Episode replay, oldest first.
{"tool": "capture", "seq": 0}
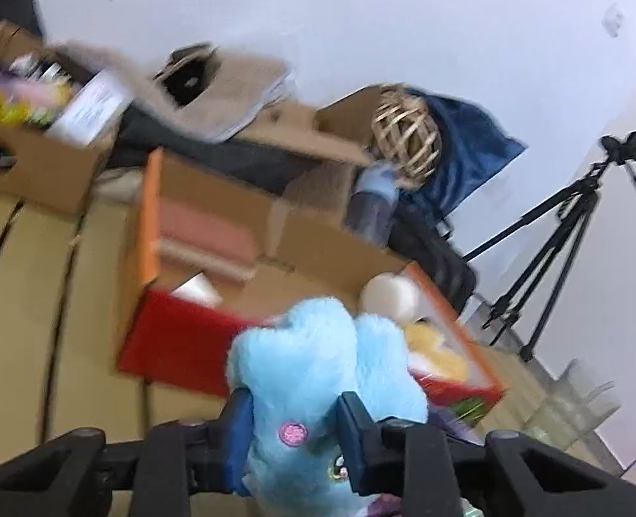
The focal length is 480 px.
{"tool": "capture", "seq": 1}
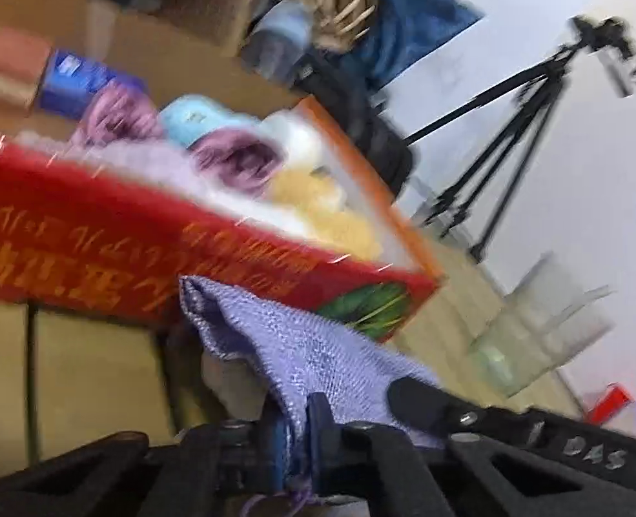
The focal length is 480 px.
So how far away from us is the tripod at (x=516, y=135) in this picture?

Around 100.1 centimeters

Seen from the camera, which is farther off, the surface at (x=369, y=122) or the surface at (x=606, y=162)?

The surface at (x=606, y=162)

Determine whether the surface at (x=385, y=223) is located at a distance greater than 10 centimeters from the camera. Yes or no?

Yes

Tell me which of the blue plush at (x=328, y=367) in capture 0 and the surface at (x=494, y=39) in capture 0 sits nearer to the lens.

The blue plush at (x=328, y=367) in capture 0

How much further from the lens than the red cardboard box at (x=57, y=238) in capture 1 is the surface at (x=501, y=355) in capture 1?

Around 22.3 centimeters

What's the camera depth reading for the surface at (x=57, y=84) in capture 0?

Around 44.8 centimeters

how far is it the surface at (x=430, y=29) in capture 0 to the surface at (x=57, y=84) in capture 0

Around 86.5 centimeters

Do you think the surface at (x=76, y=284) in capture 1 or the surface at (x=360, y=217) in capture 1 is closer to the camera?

The surface at (x=76, y=284) in capture 1

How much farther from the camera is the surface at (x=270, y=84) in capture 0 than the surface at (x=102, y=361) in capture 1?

51.9 centimeters

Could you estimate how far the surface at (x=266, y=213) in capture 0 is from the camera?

Around 49.5 centimeters

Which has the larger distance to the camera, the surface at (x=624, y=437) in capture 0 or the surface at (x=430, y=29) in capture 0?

The surface at (x=624, y=437) in capture 0

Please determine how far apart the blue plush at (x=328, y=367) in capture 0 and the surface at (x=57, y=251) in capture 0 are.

Around 28.0 centimeters

